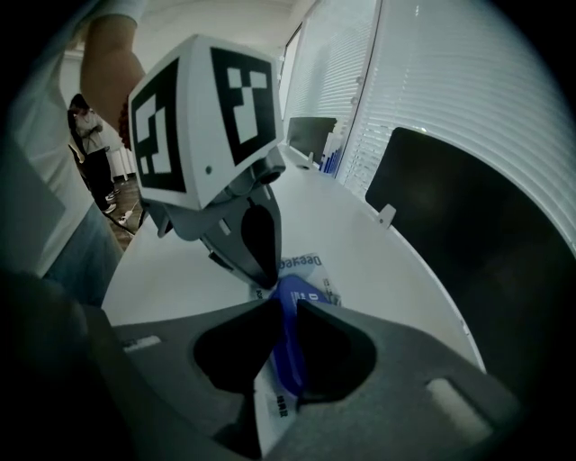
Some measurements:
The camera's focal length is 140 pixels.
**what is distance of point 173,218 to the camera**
approx. 81 millimetres

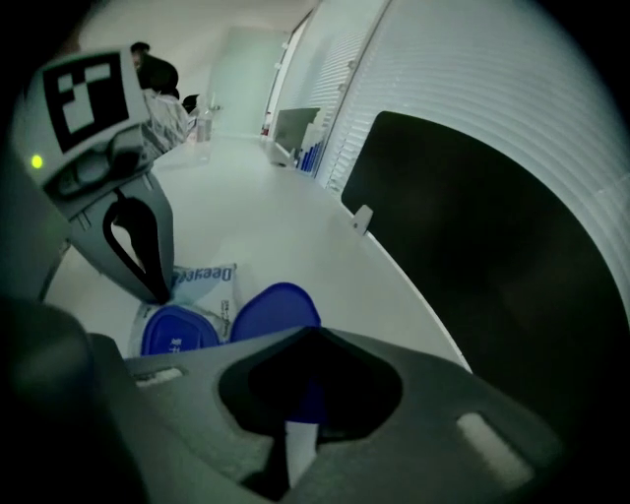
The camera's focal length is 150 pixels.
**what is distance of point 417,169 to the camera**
approx. 194 millimetres

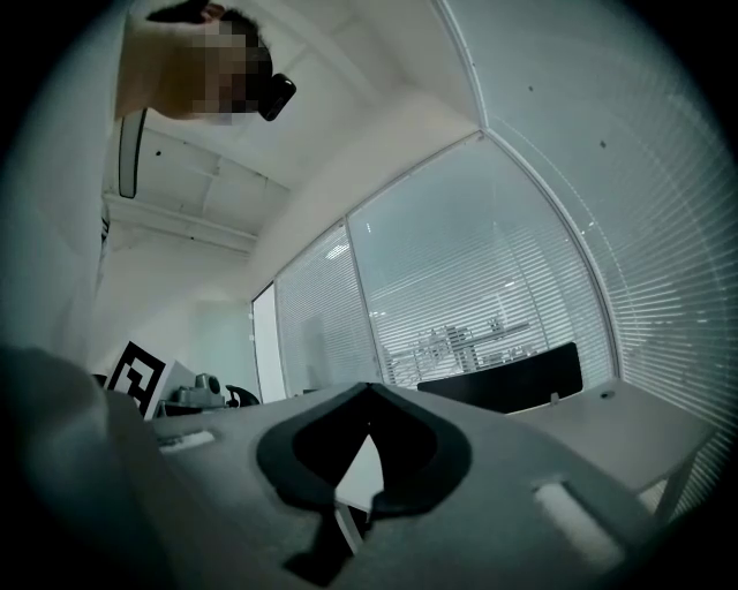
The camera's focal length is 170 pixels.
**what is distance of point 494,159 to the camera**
approx. 726 millimetres

